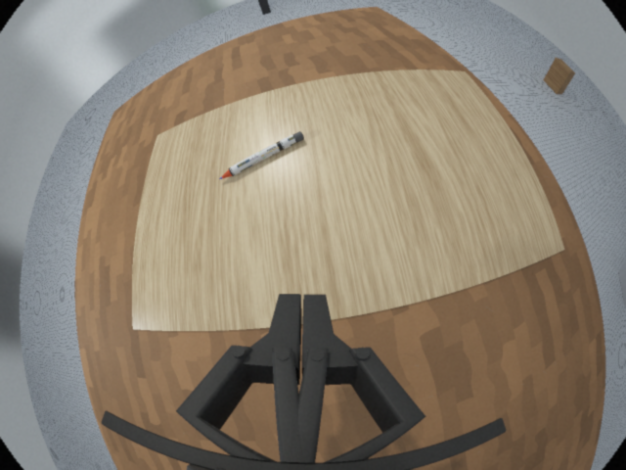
The side of the gripper that the pen is on is the left.
From the fingertips, the distance to pixel (376, 154) comes to 0.15 m.
Measured against the claw, pixel (459, 120) lies right.
To grasp pixel (462, 211), the jaws have to slide right.
In the gripper's forward direction, the gap from the tips to the pen measures 0.14 m.
